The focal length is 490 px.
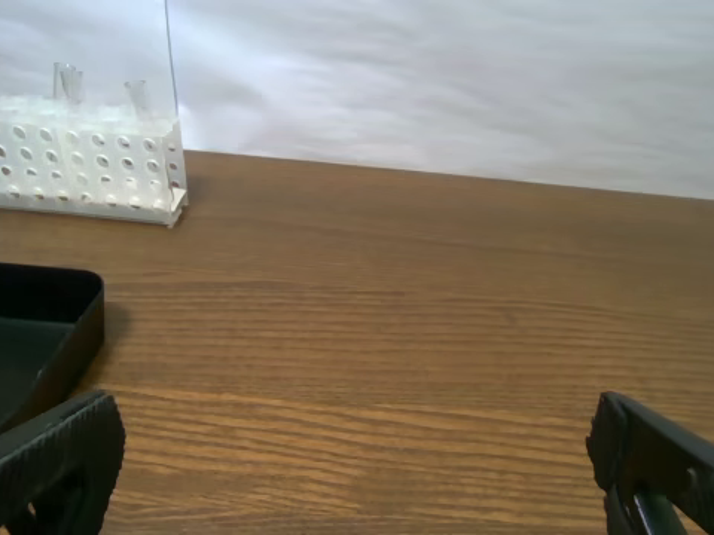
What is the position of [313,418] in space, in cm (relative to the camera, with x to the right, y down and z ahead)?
(-2.7, 9.2, 29.7)

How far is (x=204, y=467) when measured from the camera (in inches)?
10.34

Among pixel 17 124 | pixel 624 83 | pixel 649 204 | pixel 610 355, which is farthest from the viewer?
pixel 649 204

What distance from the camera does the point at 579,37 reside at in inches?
21.28

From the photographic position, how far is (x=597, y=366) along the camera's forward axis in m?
0.363

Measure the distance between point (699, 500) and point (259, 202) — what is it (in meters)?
0.488

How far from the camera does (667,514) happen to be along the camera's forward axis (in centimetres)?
7.9

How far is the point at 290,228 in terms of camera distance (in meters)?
0.483

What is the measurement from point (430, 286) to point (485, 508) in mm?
201

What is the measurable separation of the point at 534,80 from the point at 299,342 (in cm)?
42.8

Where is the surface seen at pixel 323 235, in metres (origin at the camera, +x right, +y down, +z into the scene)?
(-0.033, -0.031, 0.478)

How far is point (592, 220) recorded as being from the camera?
0.571 meters

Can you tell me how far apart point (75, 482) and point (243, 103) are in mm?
555

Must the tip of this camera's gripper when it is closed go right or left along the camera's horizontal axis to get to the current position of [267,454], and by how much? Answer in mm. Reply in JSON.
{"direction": "left", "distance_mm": 51}

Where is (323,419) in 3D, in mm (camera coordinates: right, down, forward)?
(-20, 93, 297)

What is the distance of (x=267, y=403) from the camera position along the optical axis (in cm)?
30.3

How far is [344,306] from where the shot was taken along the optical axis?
0.390 meters

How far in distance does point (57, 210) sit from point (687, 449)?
20.03 inches

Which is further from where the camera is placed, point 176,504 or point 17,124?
point 17,124

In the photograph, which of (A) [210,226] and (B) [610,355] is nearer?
(B) [610,355]

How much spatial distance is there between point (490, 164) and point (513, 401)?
1.253 ft

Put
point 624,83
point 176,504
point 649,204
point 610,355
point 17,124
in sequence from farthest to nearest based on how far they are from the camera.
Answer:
point 649,204
point 624,83
point 17,124
point 610,355
point 176,504

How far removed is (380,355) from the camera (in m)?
0.349

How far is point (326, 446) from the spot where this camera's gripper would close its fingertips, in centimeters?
19.8

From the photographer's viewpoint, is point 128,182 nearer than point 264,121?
Yes

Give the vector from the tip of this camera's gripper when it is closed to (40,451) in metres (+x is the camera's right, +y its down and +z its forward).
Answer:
(-0.050, -0.002, -0.023)

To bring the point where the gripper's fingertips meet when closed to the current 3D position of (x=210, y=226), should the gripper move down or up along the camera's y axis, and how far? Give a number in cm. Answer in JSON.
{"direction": "up", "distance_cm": 7.1}
